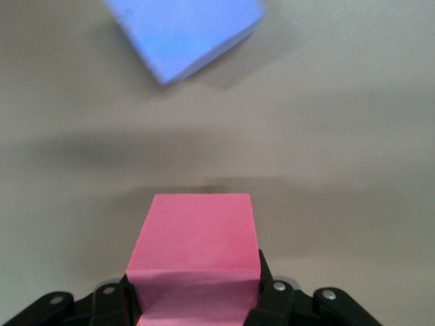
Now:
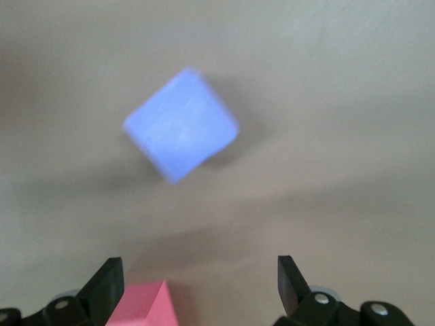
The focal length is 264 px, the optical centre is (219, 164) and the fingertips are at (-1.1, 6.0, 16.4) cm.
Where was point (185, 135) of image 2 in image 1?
[187, 7]
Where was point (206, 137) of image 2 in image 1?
[219, 14]
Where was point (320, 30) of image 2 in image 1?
out of view
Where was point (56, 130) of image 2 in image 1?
out of view
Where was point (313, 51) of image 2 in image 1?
out of view
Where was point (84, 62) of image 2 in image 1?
out of view
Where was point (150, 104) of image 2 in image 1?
out of view
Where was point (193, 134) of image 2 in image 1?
[199, 8]
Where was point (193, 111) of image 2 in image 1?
out of view
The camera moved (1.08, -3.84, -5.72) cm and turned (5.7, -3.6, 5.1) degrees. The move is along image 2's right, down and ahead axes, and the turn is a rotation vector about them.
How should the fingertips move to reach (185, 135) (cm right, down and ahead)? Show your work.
Match in image 1: (187, 7)
Lens distortion: small
With the camera's turn undone = (187, 7) rotated by (-5.7, 3.6, -5.1) degrees = (193, 44)
Disparity in y = 44 - 135 = -91 px
Pixels from centre = 44 - 164 = -120 px
Depth = (focal length × move down - pixels from centre × move ahead) / disparity = (264 × (-3.84) - (-120) × (-5.72)) / (-91) = (-1013.76 - 686.4) / (-91) = -1700.16 / (-91) = 18.7 cm
Right of the camera = (x - centre x) × depth / focal length = (185 - 219) × 18.7 / 264 = -2.4 cm
Down from the camera = (y - centre y) × depth / focal length = (135 - 164) × 18.7 / 264 = -2.1 cm
From the fingertips = (right, down, depth) - fingertips = (-2.4, -2.1, 18.7) - (-1.1, 6.0, 16.4) = (-1.3, -8.1, 2.3) cm
Between the fingers? no
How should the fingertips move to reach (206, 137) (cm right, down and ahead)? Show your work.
Match in image 1: (219, 14)
Lens distortion: small
With the camera's turn undone = (219, 14) rotated by (-5.7, 3.6, -5.1) degrees = (224, 47)
Disparity in y = 47 - 137 = -90 px
Pixels from centre = 47 - 164 = -117 px
Depth = (focal length × move down - pixels from centre × move ahead) / disparity = (264 × (-3.84) - (-117) × (-5.72)) / (-90) = (-1013.76 - 669.24) / (-90) = -1683 / (-90) = 18.7 cm
Right of the camera = (x - centre x) × depth / focal length = (206 - 219) × 18.7 / 264 = -0.9 cm
Down from the camera = (y - centre y) × depth / focal length = (137 - 164) × 18.7 / 264 = -1.9 cm
From the fingertips = (right, down, depth) - fingertips = (-0.9, -1.9, 18.7) - (-1.1, 6.0, 16.4) = (0.2, -7.9, 2.3) cm
Between the fingers? no
